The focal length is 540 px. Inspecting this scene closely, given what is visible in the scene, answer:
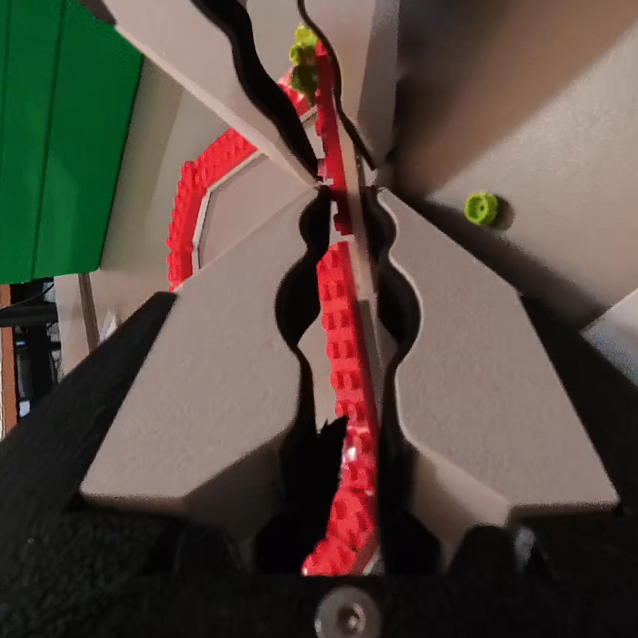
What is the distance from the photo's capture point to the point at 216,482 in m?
0.069

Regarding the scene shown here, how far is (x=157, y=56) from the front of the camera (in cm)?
11.9

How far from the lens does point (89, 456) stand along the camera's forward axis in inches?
2.86

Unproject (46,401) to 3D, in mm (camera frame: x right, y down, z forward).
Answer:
(-38, 11, 80)

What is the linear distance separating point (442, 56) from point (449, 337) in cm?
8.0

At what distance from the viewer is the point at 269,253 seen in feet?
0.347

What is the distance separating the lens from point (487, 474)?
6.9 cm

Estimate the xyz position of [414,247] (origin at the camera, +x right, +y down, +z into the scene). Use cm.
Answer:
(1.9, -1.5, 10.6)

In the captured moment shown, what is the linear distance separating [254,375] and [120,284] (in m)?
0.363

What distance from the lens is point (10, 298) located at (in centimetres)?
190.6

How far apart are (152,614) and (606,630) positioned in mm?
42

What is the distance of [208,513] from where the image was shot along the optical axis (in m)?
0.069

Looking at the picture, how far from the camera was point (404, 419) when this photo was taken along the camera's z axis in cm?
7.5

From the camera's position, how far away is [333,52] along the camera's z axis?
0.379ft

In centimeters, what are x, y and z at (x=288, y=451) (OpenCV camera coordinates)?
(-0.4, 1.7, 7.4)
